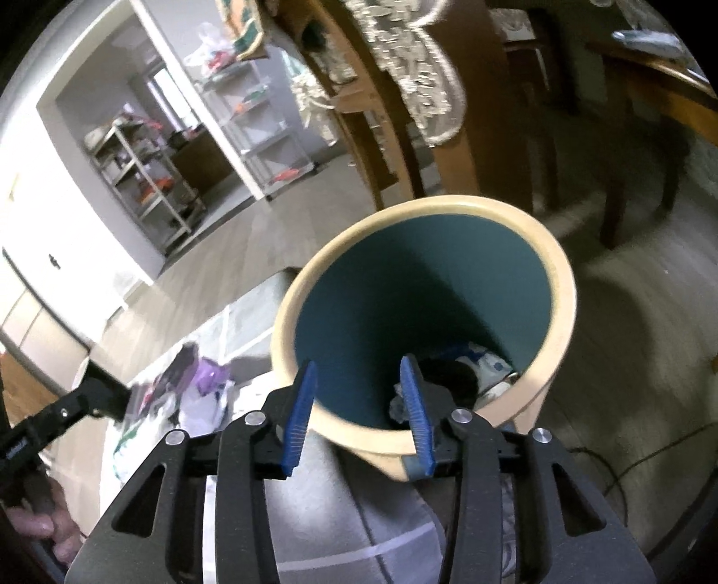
1. If I'm looking through this camera, how far away is the bin at (x=556, y=279)? (Unit: feet)
0.5 feet
2. Camera distance of point (x=222, y=92)? (Unit: feet)
3.7 feet
3. Which of these two is further from the camera: point (x=247, y=181), point (x=173, y=230)?
point (x=173, y=230)
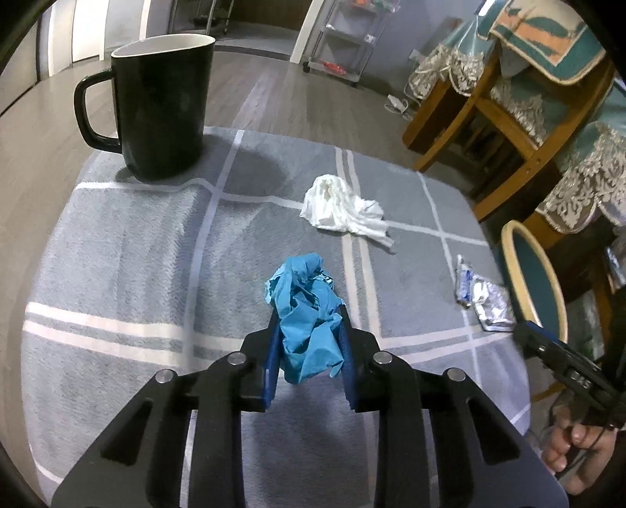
4. If I'm looking through this camera, how far away is point (x=332, y=435)? (Unit: feet)
0.4 feet
5. Camera distance of the black mug at (x=160, y=105)? (Unit: feet)
0.4 feet
6. Which of these two is further from the camera: the crumpled blue paper at (x=305, y=312), point (x=315, y=167)?
point (x=315, y=167)
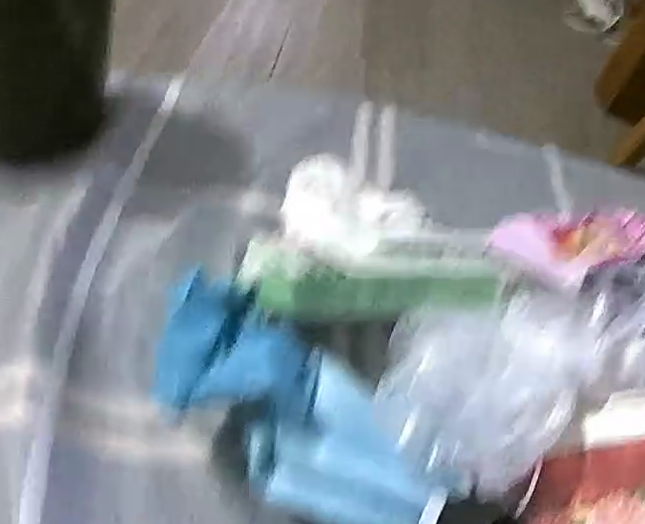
7. If I'm looking through this camera, how far away is point (x=220, y=484)? (Unit: feet)
0.7 feet
8. Camera distance of point (x=32, y=183)? (Unit: feet)
0.9 feet
9. Which of these two is further from the camera: the light blue crumpled wrapper at (x=293, y=405), point (x=505, y=30)?
point (x=505, y=30)
